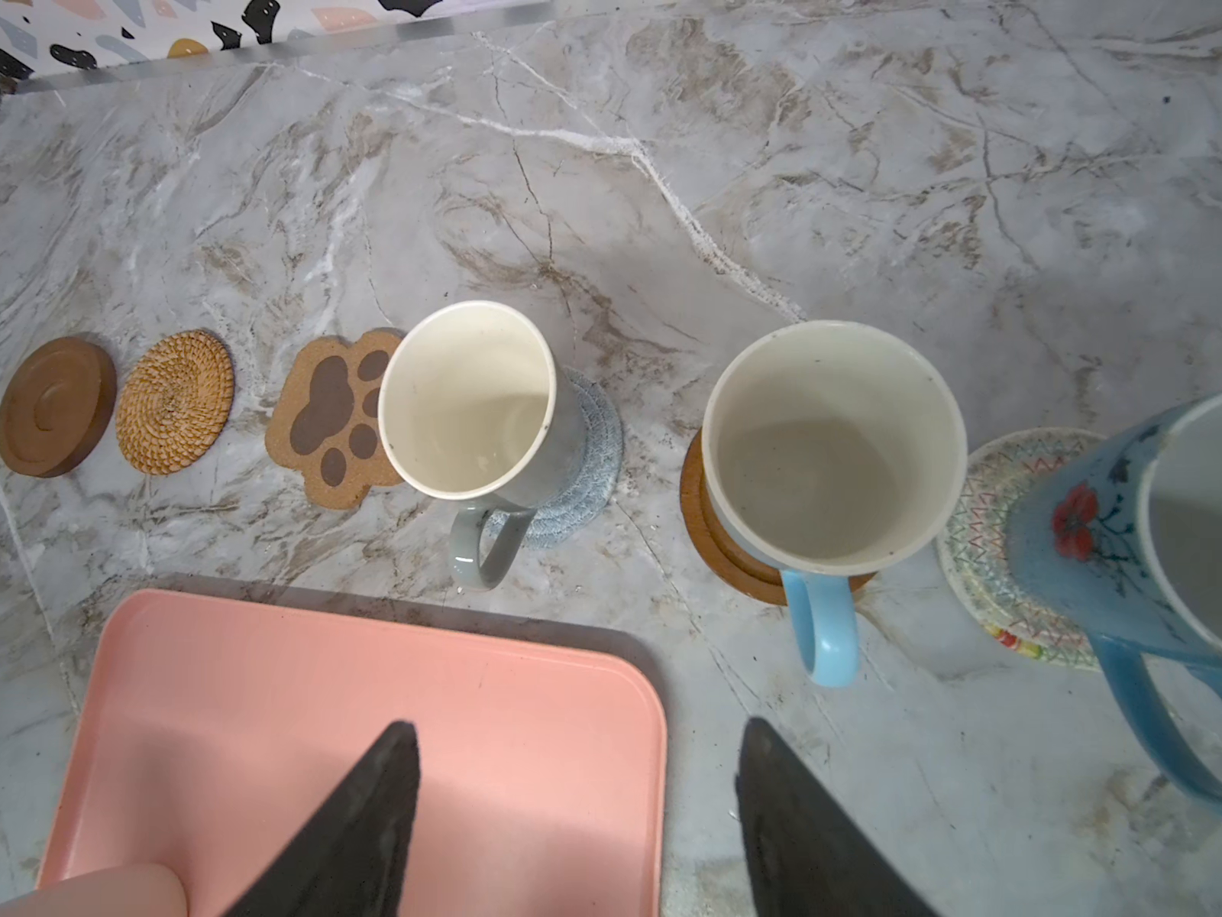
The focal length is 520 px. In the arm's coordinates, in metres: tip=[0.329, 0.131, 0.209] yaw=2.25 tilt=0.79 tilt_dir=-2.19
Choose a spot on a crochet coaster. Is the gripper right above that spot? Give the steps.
Crochet coaster: pixel (593, 468)
Going straight down, the gripper lands at: (666, 660)
Offset right in the picture ~ -0.037 m
Offset up in the picture ~ 0.099 m
Picture right, in the arm's axes = (cos(yaw), sin(yaw)) = (cos(2.25), sin(2.25)) = (-0.628, 0.778)
Picture up, in the arm's axes = (-sin(yaw), cos(yaw)) = (-0.778, -0.628)
Move = offset right * picture right + offset up * picture up = -0.037 * (-0.628, 0.778) + 0.099 * (-0.778, -0.628) = (-0.054, -0.091) m
Goal = tip + move = (0.329, 0.131) + (-0.054, -0.091) = (0.275, 0.040) m
Length of the move = sqrt((-0.054)**2 + (-0.091)**2) = 0.106 m
Lined up (within 0.02 m)? 0.106 >= 0.02, so no
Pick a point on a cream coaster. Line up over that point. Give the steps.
Cream coaster: pixel (998, 516)
Going straight down, the gripper lands at: (666, 660)
Offset right in the picture ~ 0.162 m
Offset up in the picture ~ 0.063 m
Picture right, in the arm's axes = (cos(yaw), sin(yaw)) = (cos(2.25), sin(2.25)) = (-0.628, 0.778)
Picture up, in the arm's axes = (-sin(yaw), cos(yaw)) = (-0.778, -0.628)
Move = offset right * picture right + offset up * picture up = 0.162 * (-0.628, 0.778) + 0.063 * (-0.778, -0.628) = (-0.151, 0.086) m
Goal = tip + move = (0.329, 0.131) + (-0.151, 0.086) = (0.178, 0.217) m
Length of the move = sqrt((-0.151)**2 + 0.086**2) = 0.174 m
Lined up before the move (within 0.02 m)? 0.174 >= 0.02, so no
